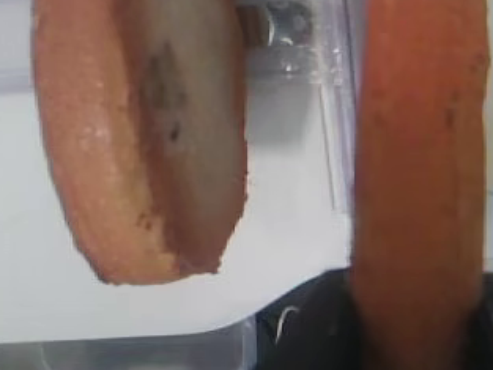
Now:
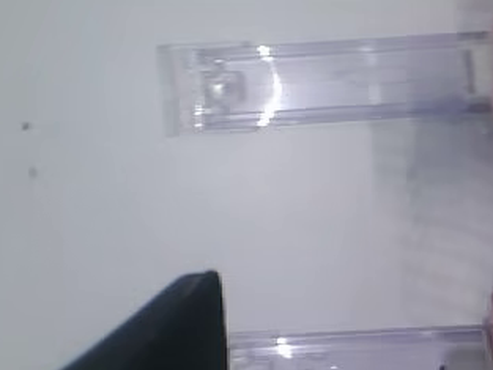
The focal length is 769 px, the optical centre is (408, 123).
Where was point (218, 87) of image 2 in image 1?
out of view
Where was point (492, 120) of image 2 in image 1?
out of view
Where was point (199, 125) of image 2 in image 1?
out of view
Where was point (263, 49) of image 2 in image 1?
out of view
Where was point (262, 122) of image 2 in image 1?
out of view
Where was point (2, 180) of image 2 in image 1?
out of view
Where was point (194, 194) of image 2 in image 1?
out of view
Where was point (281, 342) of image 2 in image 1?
out of view
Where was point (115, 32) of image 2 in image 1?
out of view
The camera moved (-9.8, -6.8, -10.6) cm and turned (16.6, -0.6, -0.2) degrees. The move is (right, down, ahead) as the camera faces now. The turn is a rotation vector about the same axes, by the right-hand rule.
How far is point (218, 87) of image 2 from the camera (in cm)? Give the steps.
In image 1: out of view, so can't triangulate
Estimated depth ≈ 33.0 cm
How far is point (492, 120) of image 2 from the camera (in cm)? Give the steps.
In image 1: out of view, so can't triangulate
Estimated depth ≈ 33.1 cm
